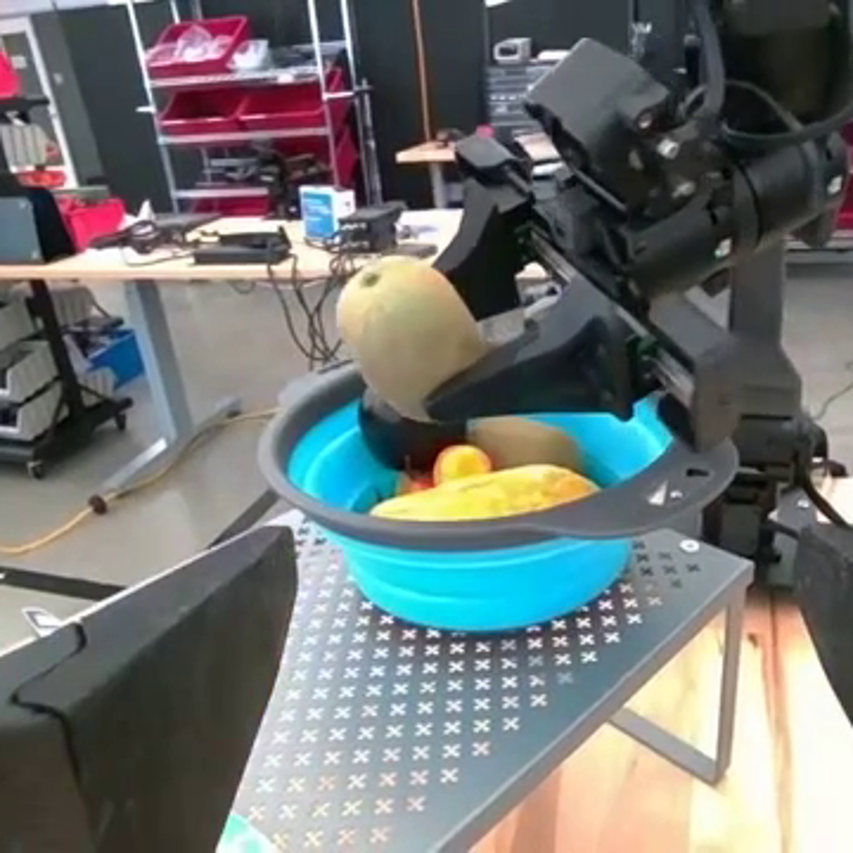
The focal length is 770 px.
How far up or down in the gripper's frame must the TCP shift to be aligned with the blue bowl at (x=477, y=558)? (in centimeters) down: 8.6 cm
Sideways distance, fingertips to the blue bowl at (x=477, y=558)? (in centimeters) left: 1.3 cm
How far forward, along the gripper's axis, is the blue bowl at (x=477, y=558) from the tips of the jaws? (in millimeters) 157 mm
